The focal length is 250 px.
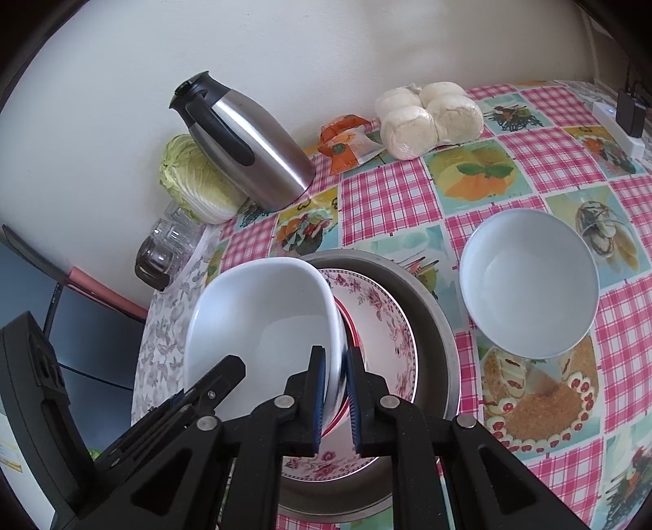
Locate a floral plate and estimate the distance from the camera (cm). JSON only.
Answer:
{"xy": [383, 318], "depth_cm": 18.5}

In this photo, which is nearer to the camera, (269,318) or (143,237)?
(269,318)

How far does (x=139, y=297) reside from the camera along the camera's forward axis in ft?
3.842

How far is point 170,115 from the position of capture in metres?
0.383

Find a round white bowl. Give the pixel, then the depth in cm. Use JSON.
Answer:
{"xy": [529, 285], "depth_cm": 15.0}

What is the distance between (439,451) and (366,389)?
0.036m

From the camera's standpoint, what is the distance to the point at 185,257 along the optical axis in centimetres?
52.7

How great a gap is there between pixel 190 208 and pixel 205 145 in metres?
0.159

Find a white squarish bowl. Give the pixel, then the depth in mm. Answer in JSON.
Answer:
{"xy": [261, 318], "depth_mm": 177}

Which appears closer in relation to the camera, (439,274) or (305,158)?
(439,274)

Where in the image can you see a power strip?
(615, 129)

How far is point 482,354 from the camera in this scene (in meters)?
0.173

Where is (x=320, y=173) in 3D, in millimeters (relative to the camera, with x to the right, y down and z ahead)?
(-18, -199, 405)

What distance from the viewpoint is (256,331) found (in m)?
0.177

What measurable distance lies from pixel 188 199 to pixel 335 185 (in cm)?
28.0

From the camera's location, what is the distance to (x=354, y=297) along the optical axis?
196 mm

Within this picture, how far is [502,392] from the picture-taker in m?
0.151

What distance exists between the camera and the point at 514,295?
15.5 centimetres

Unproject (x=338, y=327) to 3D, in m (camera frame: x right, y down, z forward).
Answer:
(0.004, 0.019, 0.118)

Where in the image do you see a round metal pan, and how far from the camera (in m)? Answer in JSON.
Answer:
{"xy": [431, 326], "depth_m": 0.156}

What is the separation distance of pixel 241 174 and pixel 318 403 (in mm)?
375

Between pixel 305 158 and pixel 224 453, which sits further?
pixel 305 158
